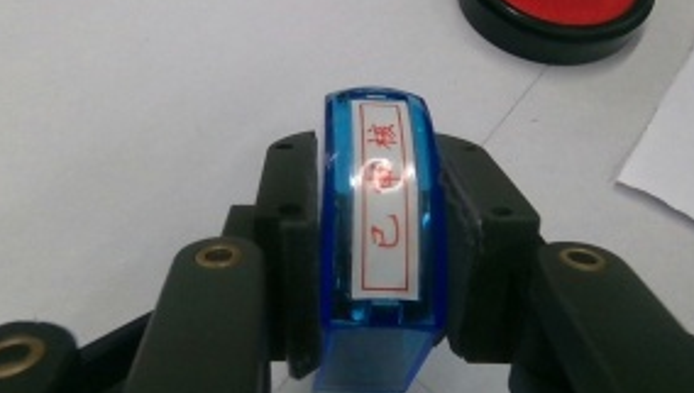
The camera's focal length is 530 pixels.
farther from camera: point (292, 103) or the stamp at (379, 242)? Point (292, 103)
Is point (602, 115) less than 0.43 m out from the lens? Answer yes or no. Yes
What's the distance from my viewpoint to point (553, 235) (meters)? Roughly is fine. 0.16 m
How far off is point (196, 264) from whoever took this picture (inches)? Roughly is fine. 3 in
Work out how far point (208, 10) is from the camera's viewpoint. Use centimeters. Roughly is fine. 20 cm
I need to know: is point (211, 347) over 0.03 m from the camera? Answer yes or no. Yes
